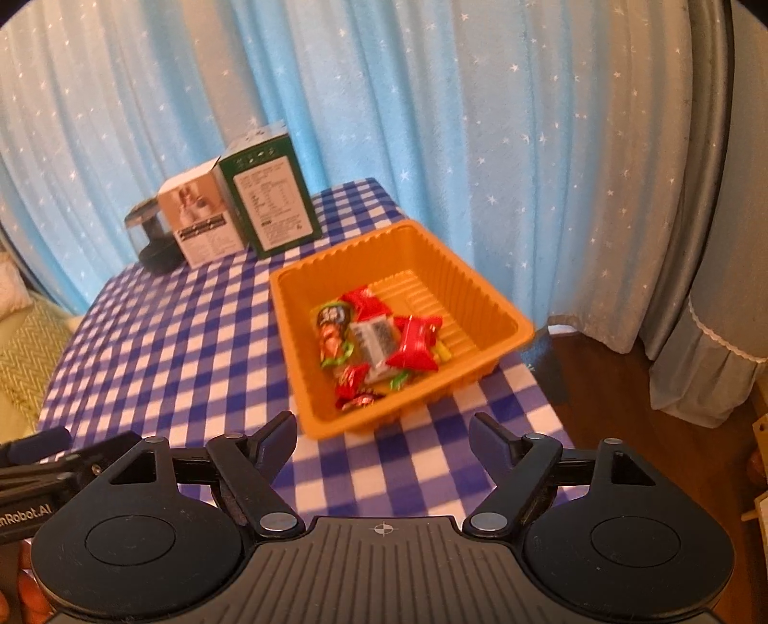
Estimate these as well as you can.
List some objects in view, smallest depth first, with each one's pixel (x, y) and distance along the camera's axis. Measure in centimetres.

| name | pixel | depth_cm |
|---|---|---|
| red snack packet | [418, 334] | 35.2 |
| red snack packet | [351, 378] | 35.5 |
| clear plastic snack packet | [376, 340] | 38.7 |
| red snack packet | [367, 306] | 43.6 |
| orange plastic basket | [407, 267] | 50.2 |
| green box | [260, 172] | 52.0 |

